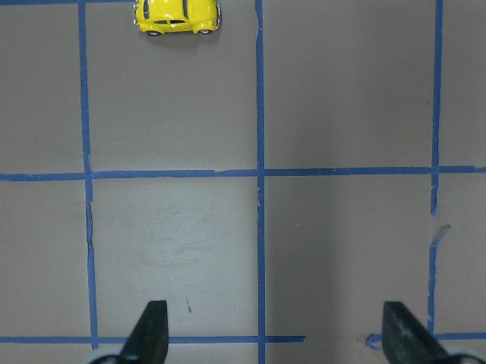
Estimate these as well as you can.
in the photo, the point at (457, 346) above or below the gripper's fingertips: below
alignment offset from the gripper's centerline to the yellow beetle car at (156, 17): left 127 millimetres / up 240 millimetres
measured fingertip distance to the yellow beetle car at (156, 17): 419 millimetres
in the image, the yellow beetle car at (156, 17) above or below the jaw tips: above
